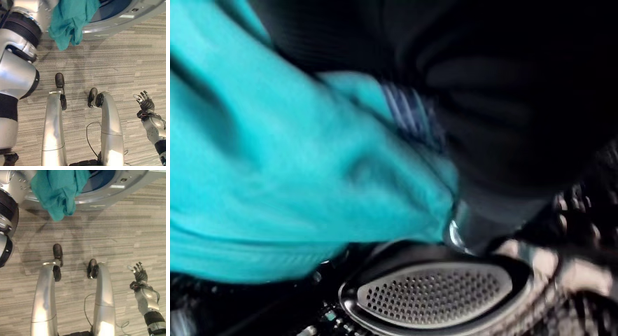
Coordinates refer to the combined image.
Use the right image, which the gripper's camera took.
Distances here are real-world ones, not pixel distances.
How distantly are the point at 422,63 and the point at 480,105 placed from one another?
0.024 meters

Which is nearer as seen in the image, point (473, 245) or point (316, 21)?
point (316, 21)

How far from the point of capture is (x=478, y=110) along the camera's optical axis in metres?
0.071

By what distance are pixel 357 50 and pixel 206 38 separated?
0.178 ft

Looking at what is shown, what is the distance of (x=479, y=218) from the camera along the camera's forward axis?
10.3 centimetres

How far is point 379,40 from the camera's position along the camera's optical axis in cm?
7.1

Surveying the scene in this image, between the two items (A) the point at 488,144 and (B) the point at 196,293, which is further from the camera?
(B) the point at 196,293

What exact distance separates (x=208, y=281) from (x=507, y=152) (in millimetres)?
195

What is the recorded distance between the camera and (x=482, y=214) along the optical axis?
0.324ft

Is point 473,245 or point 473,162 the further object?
point 473,245

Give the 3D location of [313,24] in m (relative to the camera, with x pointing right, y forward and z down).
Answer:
(-0.029, 0.074, -0.053)

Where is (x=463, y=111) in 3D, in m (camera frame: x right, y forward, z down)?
(0.019, 0.066, -0.021)

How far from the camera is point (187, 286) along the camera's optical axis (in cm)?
14.8

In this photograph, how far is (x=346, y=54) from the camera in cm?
8.3

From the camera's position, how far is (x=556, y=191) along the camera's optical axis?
7.0cm

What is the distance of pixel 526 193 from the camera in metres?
0.074
